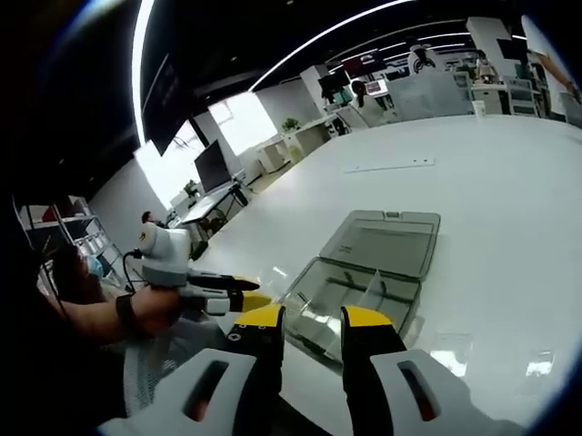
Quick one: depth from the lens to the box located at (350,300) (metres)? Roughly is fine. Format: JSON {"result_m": 0.25}
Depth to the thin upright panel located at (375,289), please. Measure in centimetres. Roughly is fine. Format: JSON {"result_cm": 20}
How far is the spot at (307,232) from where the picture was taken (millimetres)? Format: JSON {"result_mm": 439}
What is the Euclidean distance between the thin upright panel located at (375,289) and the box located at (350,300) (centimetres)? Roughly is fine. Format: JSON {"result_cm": 6}
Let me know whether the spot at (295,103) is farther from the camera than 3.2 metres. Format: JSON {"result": true}
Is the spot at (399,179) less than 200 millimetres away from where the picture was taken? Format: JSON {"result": false}
